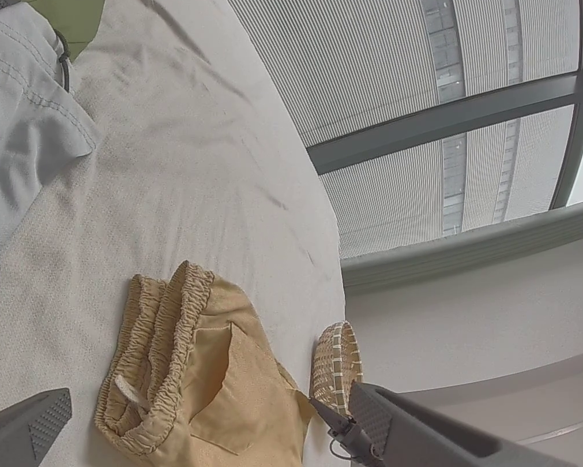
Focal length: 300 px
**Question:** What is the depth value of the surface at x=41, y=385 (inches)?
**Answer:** 5.0

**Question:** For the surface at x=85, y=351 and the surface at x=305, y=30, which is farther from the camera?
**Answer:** surface at x=305, y=30

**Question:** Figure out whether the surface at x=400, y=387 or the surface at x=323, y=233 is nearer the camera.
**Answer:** surface at x=323, y=233

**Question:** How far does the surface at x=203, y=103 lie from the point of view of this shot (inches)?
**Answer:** 17.2

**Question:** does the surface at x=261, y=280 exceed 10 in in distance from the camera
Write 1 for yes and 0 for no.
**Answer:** 1

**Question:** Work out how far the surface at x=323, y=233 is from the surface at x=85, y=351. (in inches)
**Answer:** 40.7

